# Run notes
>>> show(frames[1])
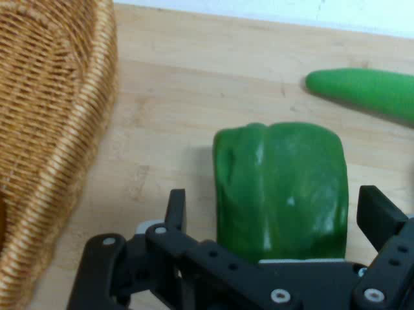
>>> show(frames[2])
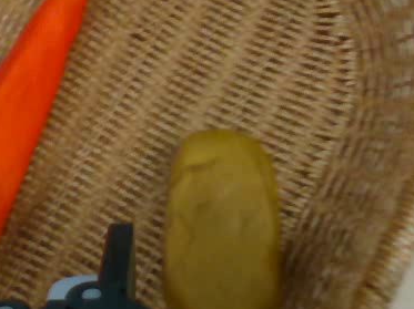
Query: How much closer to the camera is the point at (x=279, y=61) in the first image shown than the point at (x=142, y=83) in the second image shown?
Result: 82 millimeters
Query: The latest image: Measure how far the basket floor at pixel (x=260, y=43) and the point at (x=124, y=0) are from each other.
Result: about 78 millimeters
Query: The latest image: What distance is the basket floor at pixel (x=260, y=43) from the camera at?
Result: about 347 millimeters
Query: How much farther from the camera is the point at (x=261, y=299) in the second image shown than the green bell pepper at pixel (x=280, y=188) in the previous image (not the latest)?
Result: 77 millimeters
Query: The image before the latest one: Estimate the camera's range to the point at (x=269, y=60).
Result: about 268 millimeters
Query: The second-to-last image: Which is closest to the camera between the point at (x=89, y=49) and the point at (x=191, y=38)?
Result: the point at (x=89, y=49)
